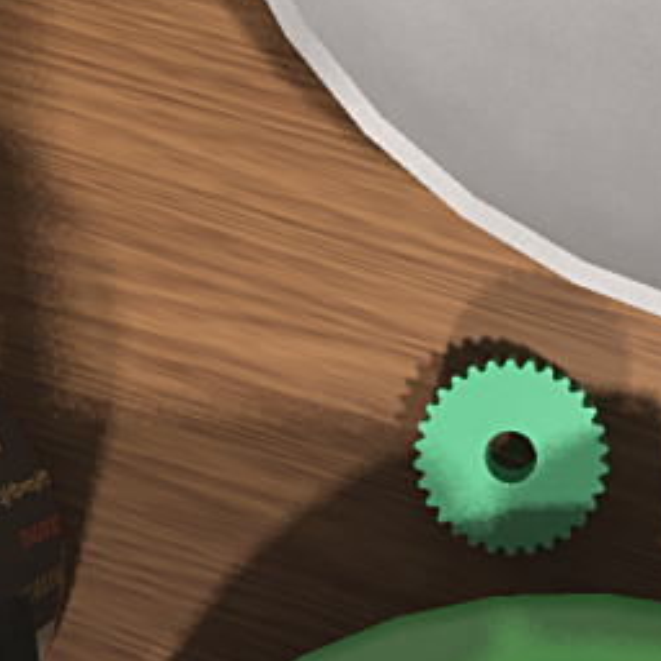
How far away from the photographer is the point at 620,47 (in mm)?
188

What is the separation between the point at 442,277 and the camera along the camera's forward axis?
0.678 ft

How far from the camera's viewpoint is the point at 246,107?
0.212m

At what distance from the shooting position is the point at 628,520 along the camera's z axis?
0.203 meters

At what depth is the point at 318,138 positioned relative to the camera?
209 mm

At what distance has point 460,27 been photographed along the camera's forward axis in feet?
0.587

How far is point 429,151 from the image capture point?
0.151 meters

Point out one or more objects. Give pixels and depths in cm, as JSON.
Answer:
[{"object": "gear", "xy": [499, 489], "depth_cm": 19.5}]
